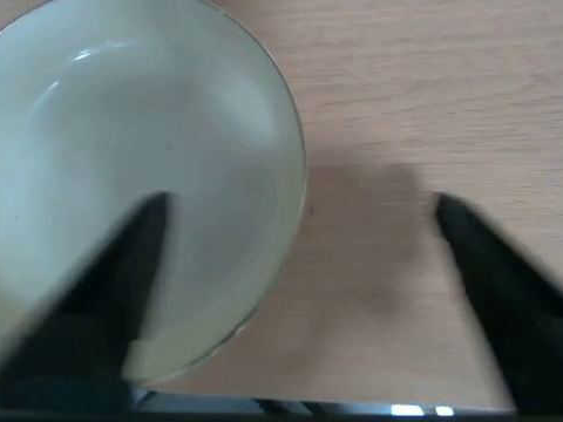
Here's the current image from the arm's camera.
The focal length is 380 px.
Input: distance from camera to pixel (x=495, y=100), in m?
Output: It's 0.128 m away.
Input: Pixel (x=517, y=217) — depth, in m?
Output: Maybe 0.127 m.
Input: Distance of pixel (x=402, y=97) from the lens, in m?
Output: 0.131 m, roughly.
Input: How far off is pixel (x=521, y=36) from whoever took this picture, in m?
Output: Roughly 0.131 m.
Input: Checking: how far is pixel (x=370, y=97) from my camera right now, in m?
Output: That's 0.132 m.
